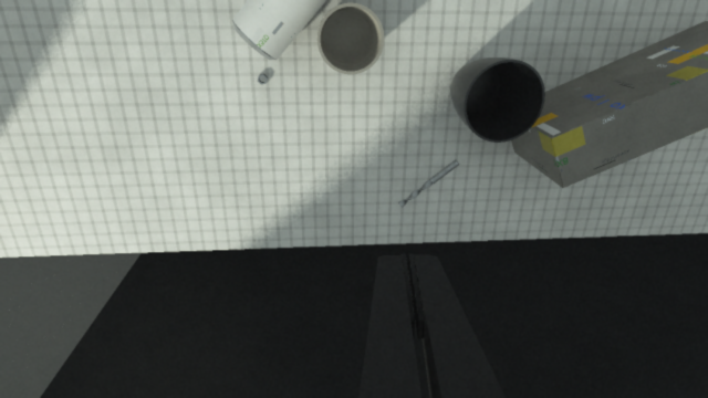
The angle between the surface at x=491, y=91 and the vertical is 89 degrees.
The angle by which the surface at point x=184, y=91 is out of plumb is 90 degrees.
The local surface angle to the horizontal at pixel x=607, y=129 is 0 degrees.
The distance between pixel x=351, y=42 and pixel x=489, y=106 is 17.1 cm.
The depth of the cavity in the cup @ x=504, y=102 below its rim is 7.8 cm.
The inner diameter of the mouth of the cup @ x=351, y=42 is 5.5 cm.
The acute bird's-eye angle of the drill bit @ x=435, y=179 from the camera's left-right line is 39 degrees.
